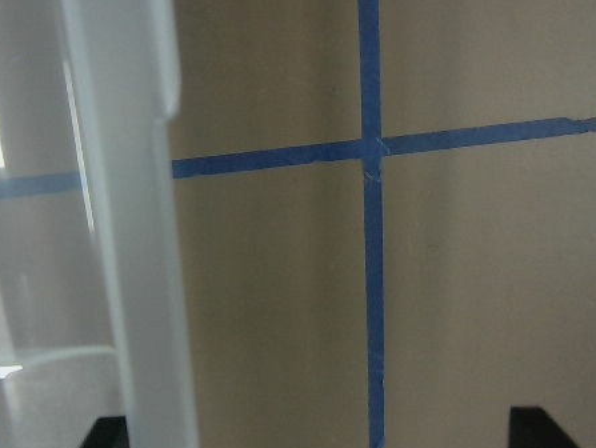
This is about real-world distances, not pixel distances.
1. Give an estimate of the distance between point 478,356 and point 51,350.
25.0 centimetres.
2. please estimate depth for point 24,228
31.1 centimetres.
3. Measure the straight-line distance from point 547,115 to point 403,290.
12.1 centimetres.
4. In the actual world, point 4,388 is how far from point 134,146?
16.4 centimetres.
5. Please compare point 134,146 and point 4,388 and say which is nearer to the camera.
Point 134,146.
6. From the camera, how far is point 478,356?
38.5 centimetres.
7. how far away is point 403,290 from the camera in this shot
35.8 centimetres.
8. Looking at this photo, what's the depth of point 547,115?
32.6 centimetres.
